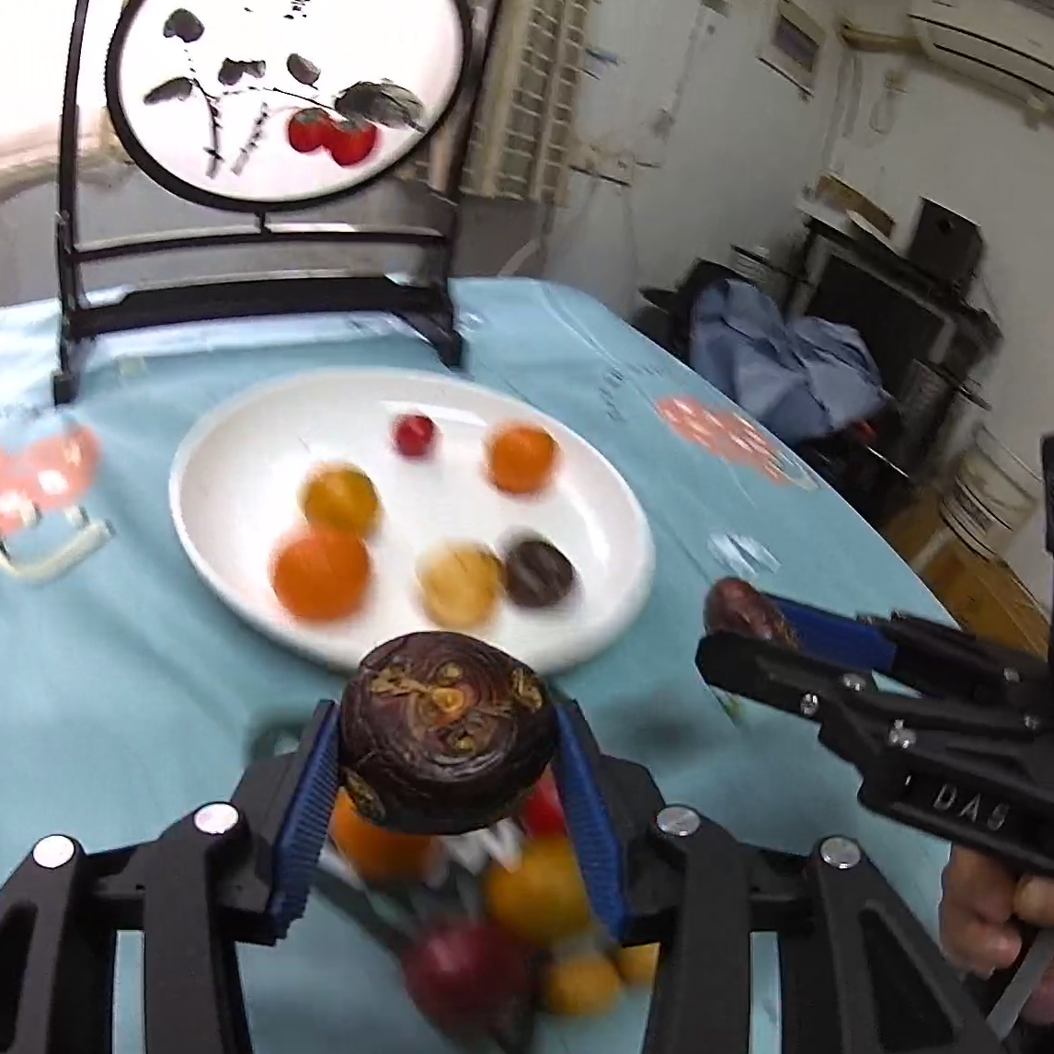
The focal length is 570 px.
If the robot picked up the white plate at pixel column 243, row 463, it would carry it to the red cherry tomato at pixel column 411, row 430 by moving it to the right in the frame.
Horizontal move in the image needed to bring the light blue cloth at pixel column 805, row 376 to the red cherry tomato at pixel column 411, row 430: left.
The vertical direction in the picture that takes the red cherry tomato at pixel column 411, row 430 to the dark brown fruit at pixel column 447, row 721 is down.
